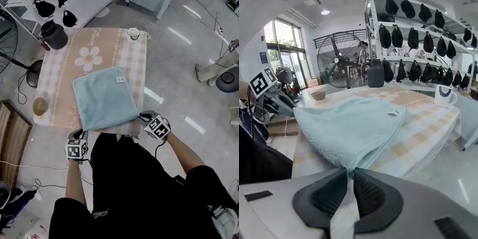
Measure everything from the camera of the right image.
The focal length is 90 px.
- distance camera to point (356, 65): 104.4 cm
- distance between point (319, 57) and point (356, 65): 585.0 cm
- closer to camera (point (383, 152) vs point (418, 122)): Point (383, 152)
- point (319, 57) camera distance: 485.3 cm
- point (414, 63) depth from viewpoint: 88.8 cm
